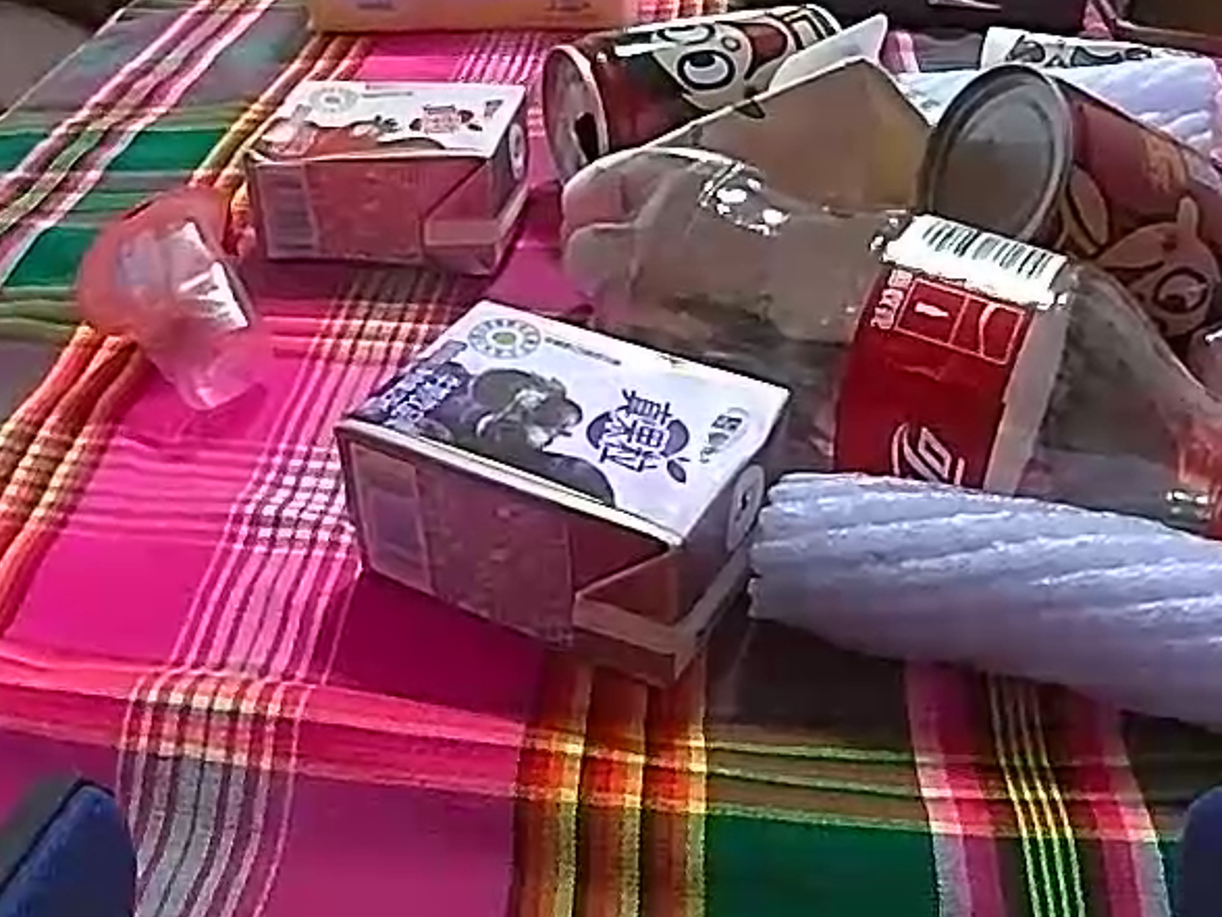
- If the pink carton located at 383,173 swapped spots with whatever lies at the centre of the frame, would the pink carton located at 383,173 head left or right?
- right
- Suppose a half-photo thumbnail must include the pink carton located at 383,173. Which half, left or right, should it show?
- left
